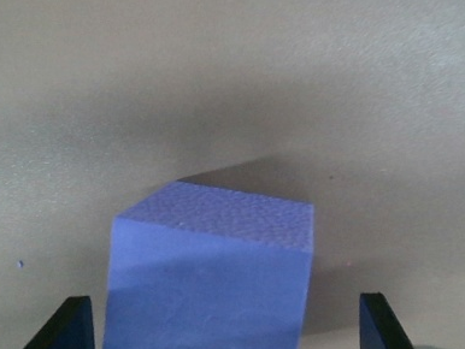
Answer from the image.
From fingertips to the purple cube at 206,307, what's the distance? Approx. 24 mm
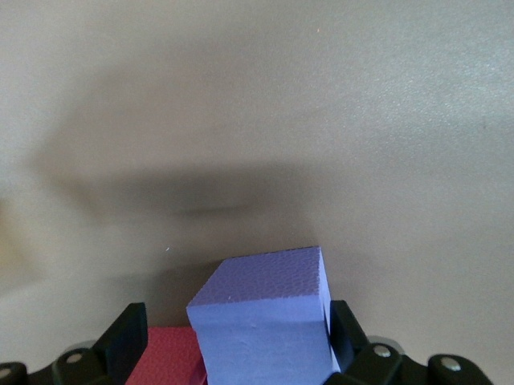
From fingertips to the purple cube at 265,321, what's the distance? Approx. 35 mm
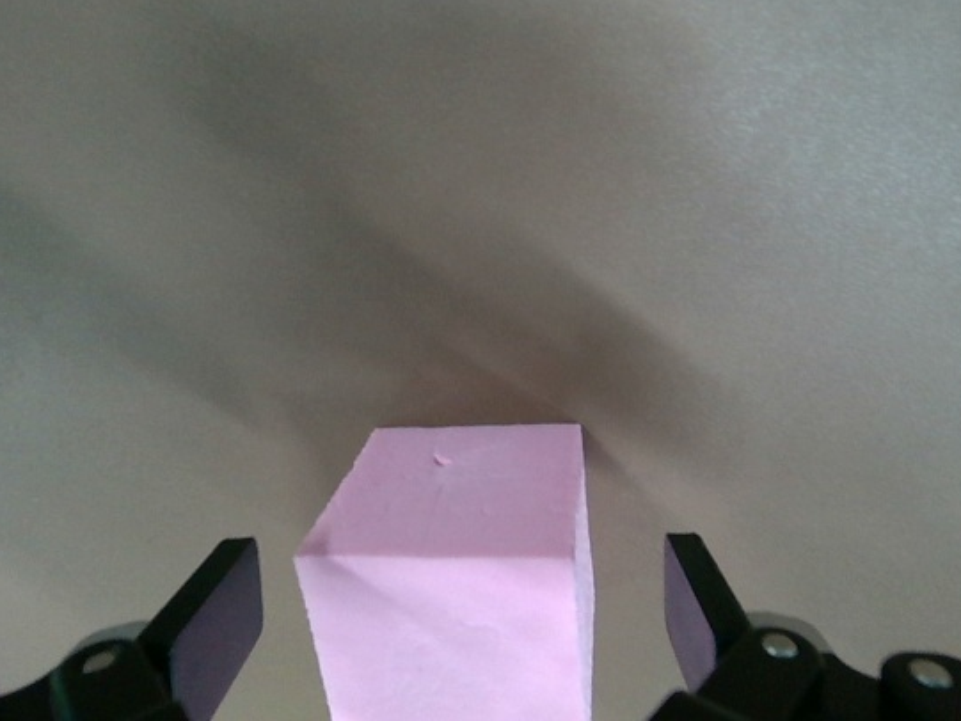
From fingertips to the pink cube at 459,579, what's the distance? Approx. 21 mm
